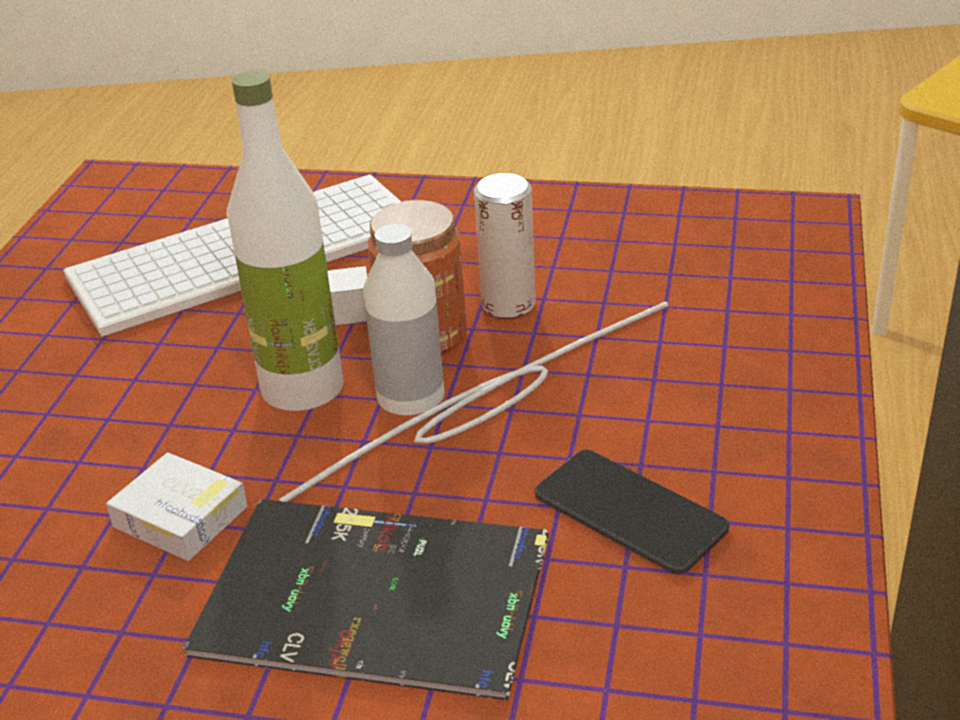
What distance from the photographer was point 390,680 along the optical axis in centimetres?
91.2

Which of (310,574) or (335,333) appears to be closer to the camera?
(310,574)

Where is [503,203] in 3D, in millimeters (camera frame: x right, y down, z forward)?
(21, -142, 1194)

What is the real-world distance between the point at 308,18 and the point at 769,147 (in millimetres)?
1277

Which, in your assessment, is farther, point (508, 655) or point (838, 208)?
point (838, 208)

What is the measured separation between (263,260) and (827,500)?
0.495m

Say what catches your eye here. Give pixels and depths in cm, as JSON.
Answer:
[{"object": "phone", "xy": [633, 511], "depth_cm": 103.0}]

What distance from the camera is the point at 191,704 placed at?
908mm

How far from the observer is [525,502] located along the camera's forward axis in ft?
3.470

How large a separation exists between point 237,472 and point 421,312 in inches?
8.11

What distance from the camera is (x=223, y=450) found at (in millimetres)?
1133

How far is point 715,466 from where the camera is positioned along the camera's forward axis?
42.54 inches

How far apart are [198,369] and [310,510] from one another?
0.250m

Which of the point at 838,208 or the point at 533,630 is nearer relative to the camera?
the point at 533,630

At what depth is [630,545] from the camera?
1.001m

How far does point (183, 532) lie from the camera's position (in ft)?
3.319

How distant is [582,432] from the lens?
1126mm

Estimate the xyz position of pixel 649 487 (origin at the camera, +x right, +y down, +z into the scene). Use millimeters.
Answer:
(136, 102, 1052)
